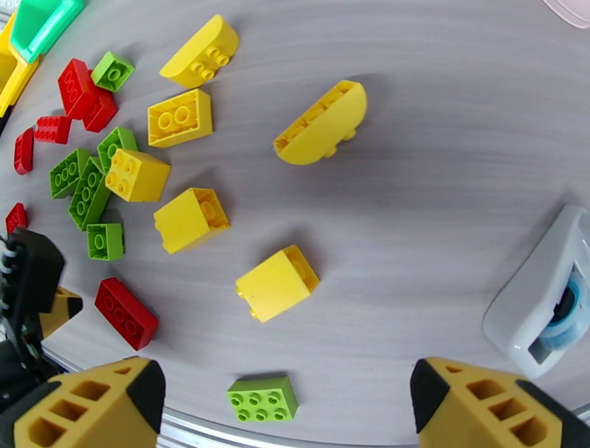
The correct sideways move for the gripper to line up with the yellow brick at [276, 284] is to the left.
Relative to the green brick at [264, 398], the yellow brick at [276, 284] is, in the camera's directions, 12 mm to the right, 93 mm up and 21 mm back.
